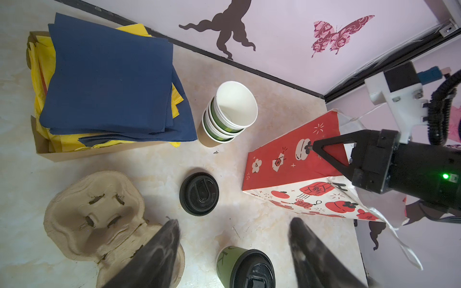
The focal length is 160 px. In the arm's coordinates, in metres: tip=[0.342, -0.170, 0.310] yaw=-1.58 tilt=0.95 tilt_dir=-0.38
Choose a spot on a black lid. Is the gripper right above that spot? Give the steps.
Black lid: pixel (199, 191)
Going straight down, the gripper lands at: (167, 214)
Offset right in the picture: about 0.057 m
Offset up in the picture: about 0.044 m
Picture right, in the arm's axes = (cos(yaw), sin(yaw)) = (cos(-1.58), sin(-1.58)) = (-0.009, -1.000)
Picture up, in the arm's axes = (-sin(yaw), cos(yaw)) = (1.000, -0.009)
Move = offset right * picture right + offset up * picture up = 0.057 * (-0.009, -1.000) + 0.044 * (1.000, -0.009) = (0.043, -0.057) m
New position = tip + move = (0.342, -0.170) + (0.043, -0.057) = (0.385, -0.227) m
Length of the move = sqrt(0.043^2 + (-0.057)^2) = 0.071 m
Lined up (within 0.02 m)? 0.071 >= 0.02, so no
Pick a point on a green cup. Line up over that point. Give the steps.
Green cup: pixel (244, 267)
Going straight down, the gripper lands at: (167, 214)
Offset right in the picture: about 0.120 m
Offset up in the picture: about -0.076 m
Picture right, in the arm's axes = (cos(yaw), sin(yaw)) = (cos(-1.58), sin(-1.58)) = (-0.009, -1.000)
Picture up, in the arm's axes = (-sin(yaw), cos(yaw)) = (1.000, -0.009)
Move = offset right * picture right + offset up * picture up = 0.120 * (-0.009, -1.000) + (-0.076) * (1.000, -0.009) = (-0.077, -0.119) m
New position = tip + move = (0.342, -0.170) + (-0.077, -0.119) = (0.265, -0.289) m
Length of the move = sqrt((-0.077)^2 + (-0.119)^2) = 0.142 m
Already lined up (within 0.02 m)? 0.142 >= 0.02, so no
